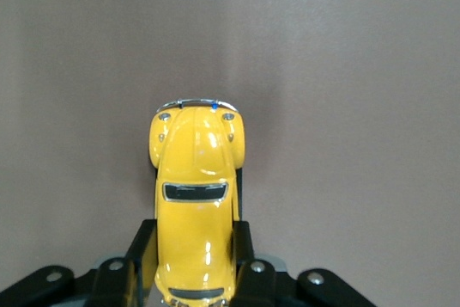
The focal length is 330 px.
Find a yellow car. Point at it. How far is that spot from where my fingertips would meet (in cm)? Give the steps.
Where the fingertips would meet: at (197, 240), depth ~ 16.4 cm
Yellow car: at (196, 148), depth ~ 14.9 cm
Forward = object depth - fingertip depth = 14.9 - 16.4 = -1.5 cm
Right of the fingertips ~ 0.1 cm
Down from the fingertips ~ -4.7 cm
Straight-line distance = sqrt(forward**2 + right**2 + down**2) = sqrt((-1.5)**2 + 0.1**2 + (-4.7)**2) = 4.9 cm
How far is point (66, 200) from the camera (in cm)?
18.3
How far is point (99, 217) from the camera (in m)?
0.183
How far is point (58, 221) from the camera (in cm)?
18.4
